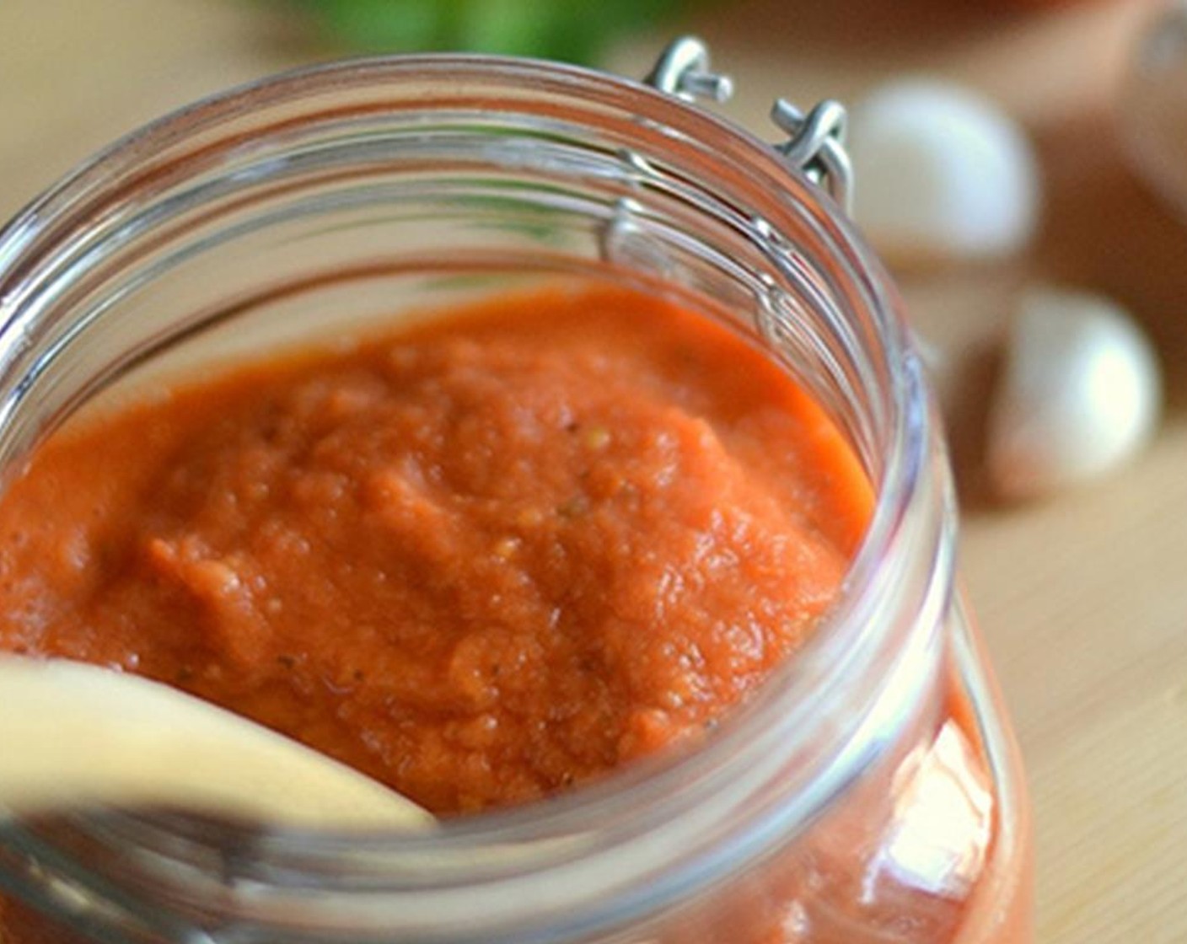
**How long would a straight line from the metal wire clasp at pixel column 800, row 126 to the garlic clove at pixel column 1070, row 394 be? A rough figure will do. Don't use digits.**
Three inches.

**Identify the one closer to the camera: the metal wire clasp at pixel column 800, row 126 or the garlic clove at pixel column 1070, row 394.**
The metal wire clasp.

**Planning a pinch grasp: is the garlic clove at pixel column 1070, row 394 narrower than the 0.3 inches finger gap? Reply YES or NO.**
NO.

